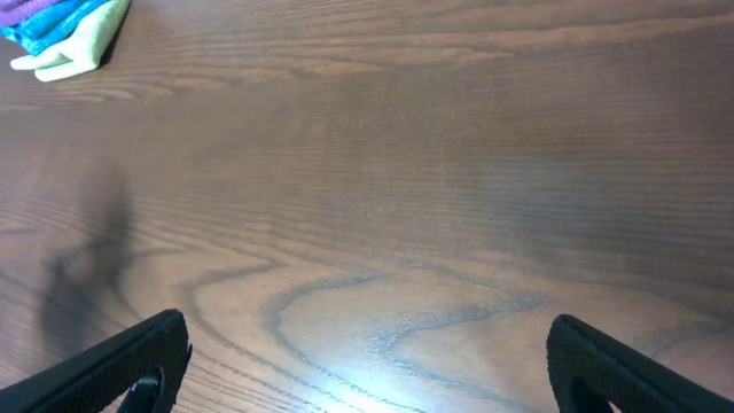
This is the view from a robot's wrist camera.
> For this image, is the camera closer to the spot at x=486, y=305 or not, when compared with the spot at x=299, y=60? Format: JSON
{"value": true}
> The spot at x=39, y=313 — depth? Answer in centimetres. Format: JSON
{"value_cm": 40.8}
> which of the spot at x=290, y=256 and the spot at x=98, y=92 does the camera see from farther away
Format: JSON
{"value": "spot at x=98, y=92"}
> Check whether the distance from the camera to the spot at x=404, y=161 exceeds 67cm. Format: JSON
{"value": false}
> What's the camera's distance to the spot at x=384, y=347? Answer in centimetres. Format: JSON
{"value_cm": 25.3}
